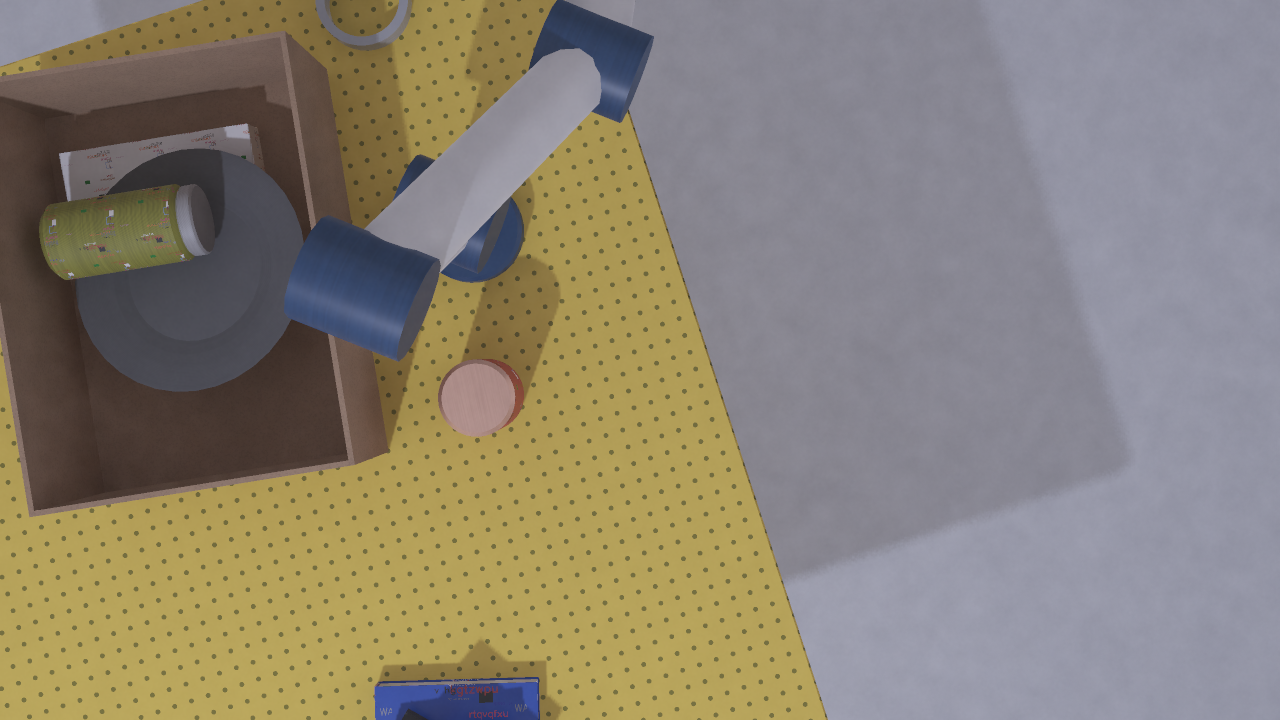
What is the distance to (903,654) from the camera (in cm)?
237.6

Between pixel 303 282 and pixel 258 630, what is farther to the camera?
pixel 258 630

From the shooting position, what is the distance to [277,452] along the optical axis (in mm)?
1425

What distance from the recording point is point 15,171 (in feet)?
4.376

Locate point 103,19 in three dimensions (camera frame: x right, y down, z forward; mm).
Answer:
(-920, -584, 2371)

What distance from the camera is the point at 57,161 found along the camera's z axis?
1423 mm

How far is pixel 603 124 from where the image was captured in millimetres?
1427

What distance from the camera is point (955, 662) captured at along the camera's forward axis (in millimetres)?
2376

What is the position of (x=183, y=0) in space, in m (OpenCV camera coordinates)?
(-0.783, -0.617, 2.371)

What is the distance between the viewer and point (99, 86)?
1328 mm

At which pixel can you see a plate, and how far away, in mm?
(201, 295), 1366 mm

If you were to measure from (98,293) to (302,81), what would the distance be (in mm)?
306

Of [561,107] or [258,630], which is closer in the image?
[561,107]

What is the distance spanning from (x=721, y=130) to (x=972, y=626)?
3.134 feet

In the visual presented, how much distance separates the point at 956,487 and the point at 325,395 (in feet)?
4.265

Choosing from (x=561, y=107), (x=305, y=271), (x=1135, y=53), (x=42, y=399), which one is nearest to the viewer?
(x=305, y=271)

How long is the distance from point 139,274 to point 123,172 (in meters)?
0.104

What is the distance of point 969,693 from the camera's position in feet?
7.796
